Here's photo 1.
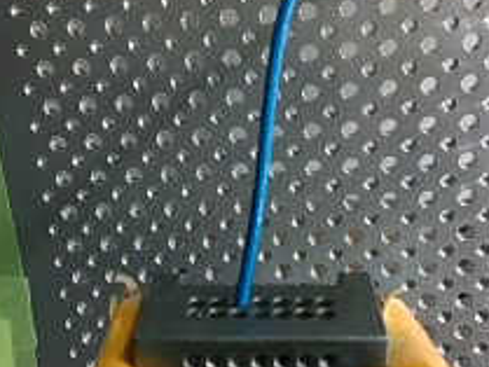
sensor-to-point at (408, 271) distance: 0.391 metres
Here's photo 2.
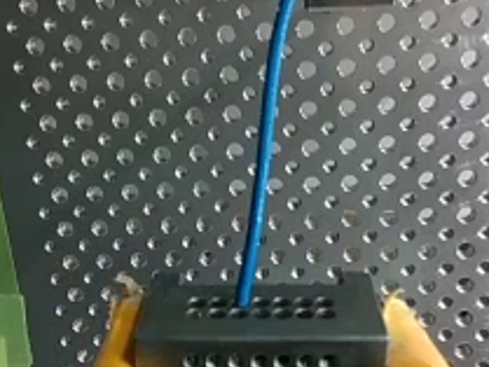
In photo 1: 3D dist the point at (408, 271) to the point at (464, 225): 0.040 metres
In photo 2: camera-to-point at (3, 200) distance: 0.396 metres
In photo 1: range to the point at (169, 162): 0.387 metres
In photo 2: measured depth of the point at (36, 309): 0.413 metres
